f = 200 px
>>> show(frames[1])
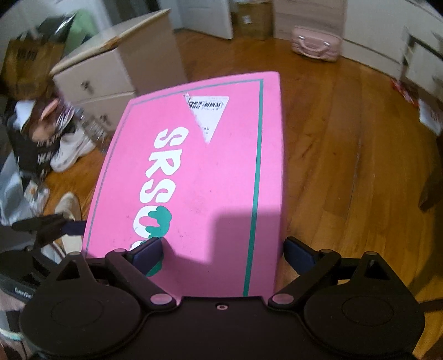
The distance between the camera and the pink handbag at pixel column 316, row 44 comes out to 74 cm.
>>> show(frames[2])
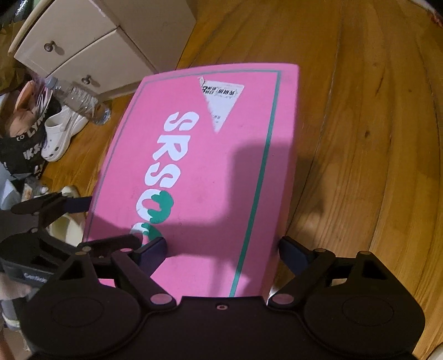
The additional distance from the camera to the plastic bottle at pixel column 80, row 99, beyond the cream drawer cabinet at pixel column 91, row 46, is 11 cm.
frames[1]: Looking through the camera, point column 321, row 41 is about 71 cm away.
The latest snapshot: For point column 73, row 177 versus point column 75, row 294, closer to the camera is point column 75, row 294.
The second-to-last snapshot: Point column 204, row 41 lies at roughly 108 cm from the camera.
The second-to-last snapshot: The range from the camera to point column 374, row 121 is 57 cm.
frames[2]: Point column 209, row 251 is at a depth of 12 cm.
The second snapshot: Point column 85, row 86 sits 39 cm from the camera.
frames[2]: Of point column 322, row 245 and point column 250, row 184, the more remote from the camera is point column 322, row 245.
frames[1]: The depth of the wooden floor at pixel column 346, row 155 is 51 cm.
